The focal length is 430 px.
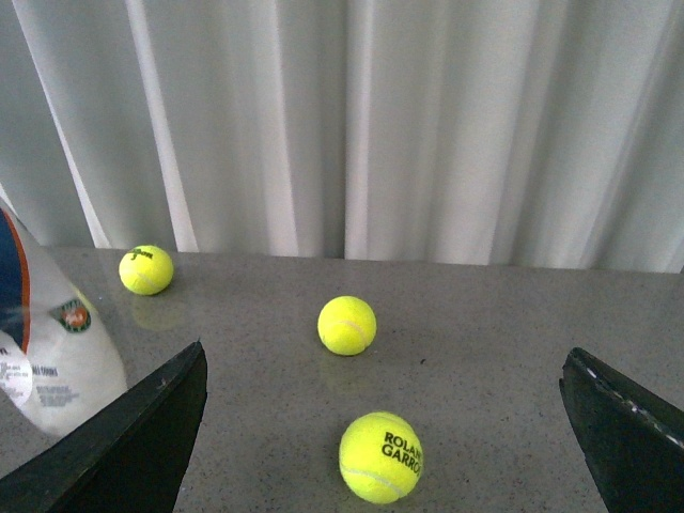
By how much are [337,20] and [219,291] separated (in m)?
0.391

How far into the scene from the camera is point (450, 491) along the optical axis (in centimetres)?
35.7

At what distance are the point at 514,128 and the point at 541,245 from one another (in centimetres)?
21.5

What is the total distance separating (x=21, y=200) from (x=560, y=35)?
0.818 meters

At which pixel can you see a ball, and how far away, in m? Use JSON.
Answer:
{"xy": [382, 456], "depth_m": 0.320}

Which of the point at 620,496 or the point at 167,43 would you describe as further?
the point at 167,43

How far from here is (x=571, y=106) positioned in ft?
1.879

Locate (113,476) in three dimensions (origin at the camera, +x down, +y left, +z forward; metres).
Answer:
(0.034, 0.037, 0.067)

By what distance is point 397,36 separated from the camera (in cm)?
51.7

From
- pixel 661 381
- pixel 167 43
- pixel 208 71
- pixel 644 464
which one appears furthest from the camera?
pixel 208 71

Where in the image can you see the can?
(42, 343)

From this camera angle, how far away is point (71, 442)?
0.223ft

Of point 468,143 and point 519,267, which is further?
point 519,267

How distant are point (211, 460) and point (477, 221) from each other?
48.1 cm

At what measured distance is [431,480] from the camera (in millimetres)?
365

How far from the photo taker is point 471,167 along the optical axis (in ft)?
1.985

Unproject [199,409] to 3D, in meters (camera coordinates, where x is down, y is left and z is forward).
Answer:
(0.034, 0.032, 0.096)

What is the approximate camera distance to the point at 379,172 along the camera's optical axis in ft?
2.004

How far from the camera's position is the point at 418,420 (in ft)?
1.373
